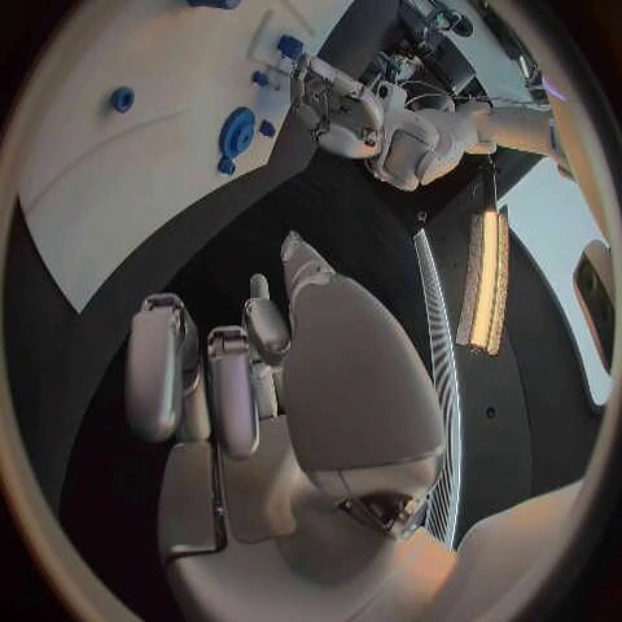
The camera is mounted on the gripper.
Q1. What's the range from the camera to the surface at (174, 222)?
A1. 19 centimeters

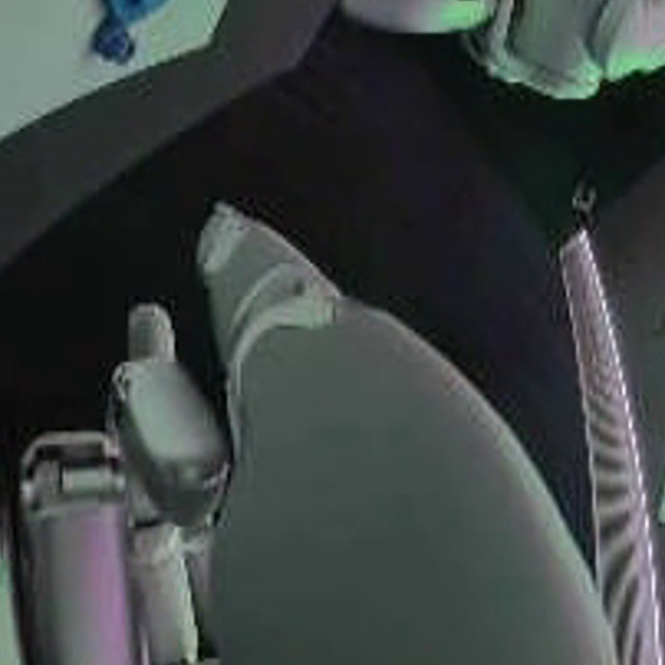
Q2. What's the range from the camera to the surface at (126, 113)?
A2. 34 centimeters

